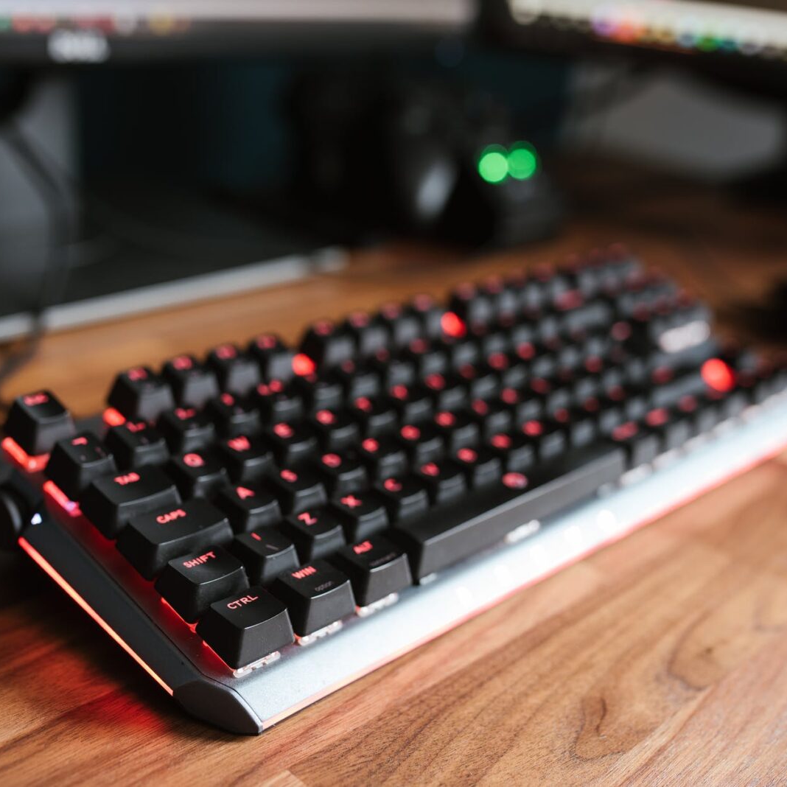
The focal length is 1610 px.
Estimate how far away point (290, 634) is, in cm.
43.3
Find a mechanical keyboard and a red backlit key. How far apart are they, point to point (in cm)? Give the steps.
Mechanical keyboard: at (379, 471), depth ~ 49.3 cm
Red backlit key: at (171, 534), depth ~ 44.3 cm
Offset in the image plane ~ 5.9 cm
Depth offset = 49.3 - 44.3 = 5.0 cm
Distance = sqrt(offset in the image plane**2 + depth offset**2) = sqrt(5.9**2 + 5.0**2) = 7.7 cm
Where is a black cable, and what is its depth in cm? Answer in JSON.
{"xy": [49, 275], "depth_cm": 65.3}
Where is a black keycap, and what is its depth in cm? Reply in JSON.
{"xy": [493, 521], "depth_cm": 48.9}
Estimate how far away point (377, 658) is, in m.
0.45
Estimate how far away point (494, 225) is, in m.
0.79
